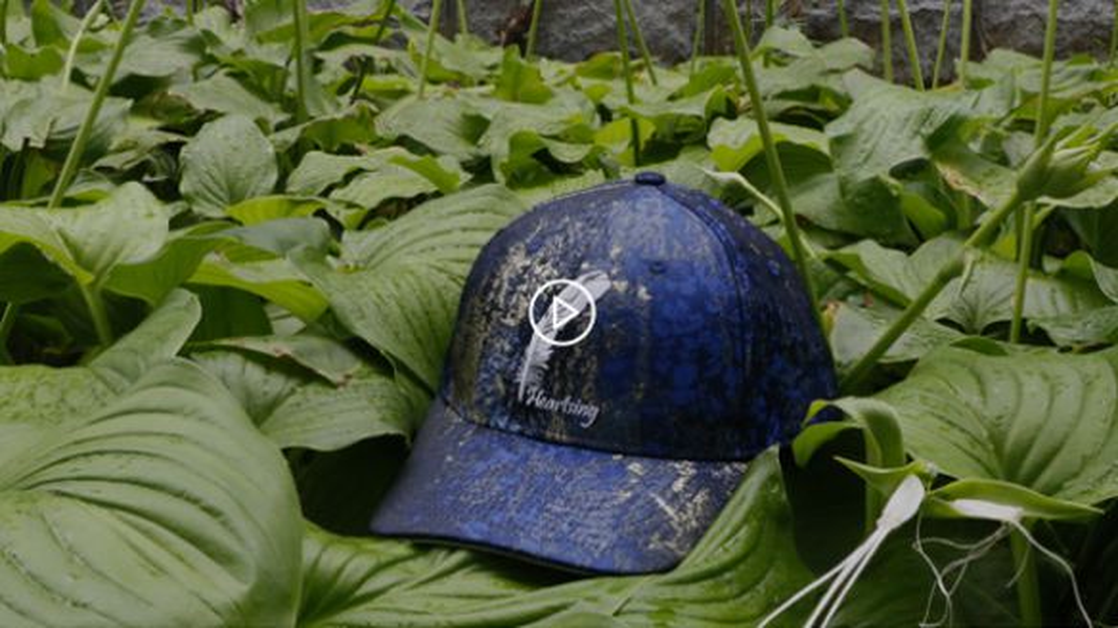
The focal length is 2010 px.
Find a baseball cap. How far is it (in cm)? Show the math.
Position in the image: (609, 383)
Endpoints: (406, 537), (770, 242)
Size in the image = √((770 − 406)² + (537 − 242)²) = 469 px
Actual size ≈ 22.8 cm
Depth = focal length × actual size ÷ size in the image = 2010 × 22.8 ÷ 469 = 97.7 cm
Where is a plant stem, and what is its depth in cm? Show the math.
Position in the image: (929, 293)
Endpoints: (843, 389), (1017, 192)
Size in the image = √((1017 − 843)² + (389 − 192)²) = 263 px
Actual size ≈ 13.0 cm
Depth = focal length × actual size ÷ size in the image = 2010 × 13.0 ÷ 263 = 99.4 cm
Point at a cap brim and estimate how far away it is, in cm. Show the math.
Position in the image: (552, 500)
Endpoints: (395, 485), (716, 515)
Size in the image = √((716 − 395)² + (515 − 485)²) = 322 px
Actual size ≈ 15.3 cm
Depth = focal length × actual size ÷ size in the image = 2010 × 15.3 ÷ 322 = 95.5 cm
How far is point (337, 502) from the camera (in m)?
1.053
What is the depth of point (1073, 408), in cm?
96.3
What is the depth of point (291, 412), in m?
1.051
